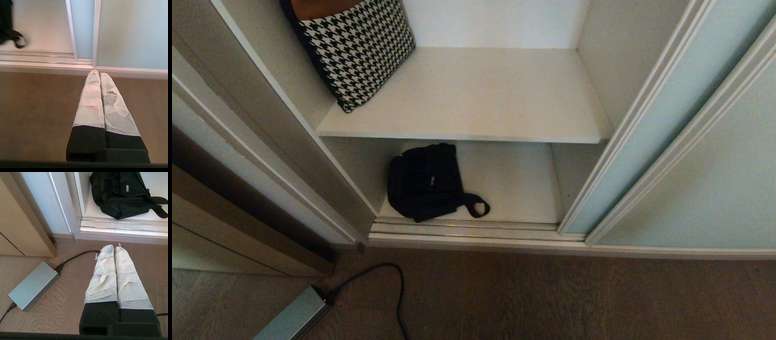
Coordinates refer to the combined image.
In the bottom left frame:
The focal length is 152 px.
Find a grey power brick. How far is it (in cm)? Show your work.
Pixel: (33, 286)
Edges: (25, 277), (42, 294)
Apparent span = sqrt((42 - 25)^2 + (294 - 277)^2) = 24 px
Real span ≈ 11.3 cm
Distance = focal length * real span / apparent span = 152 * 11.3 / 24 = 71.6 cm
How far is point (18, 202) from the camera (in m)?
0.434
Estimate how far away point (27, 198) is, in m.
0.562
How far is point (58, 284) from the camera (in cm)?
74.1
